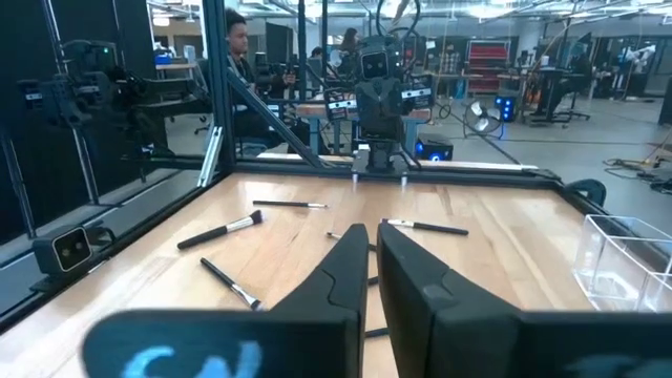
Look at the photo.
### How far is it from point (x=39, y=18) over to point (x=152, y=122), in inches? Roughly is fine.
97 in

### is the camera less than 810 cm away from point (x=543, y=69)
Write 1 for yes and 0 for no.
1

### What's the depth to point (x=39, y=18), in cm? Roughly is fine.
245 cm

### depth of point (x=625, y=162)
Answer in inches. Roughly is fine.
129 in

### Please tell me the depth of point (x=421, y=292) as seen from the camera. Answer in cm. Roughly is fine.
7 cm

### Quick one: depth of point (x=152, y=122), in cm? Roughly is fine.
93 cm

